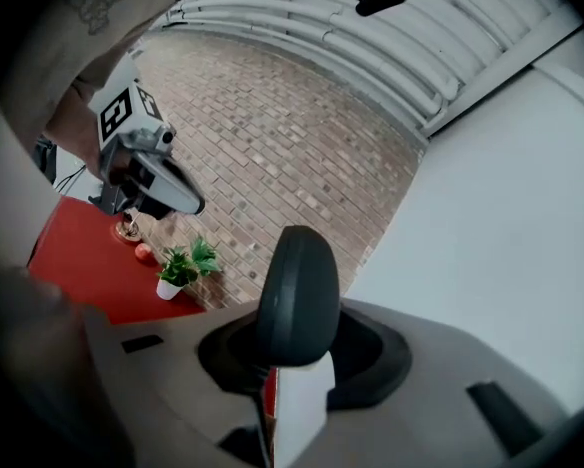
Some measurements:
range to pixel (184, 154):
76 cm.
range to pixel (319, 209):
78 cm.
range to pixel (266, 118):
79 cm.
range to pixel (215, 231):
75 cm.
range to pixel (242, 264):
75 cm.
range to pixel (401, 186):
82 cm.
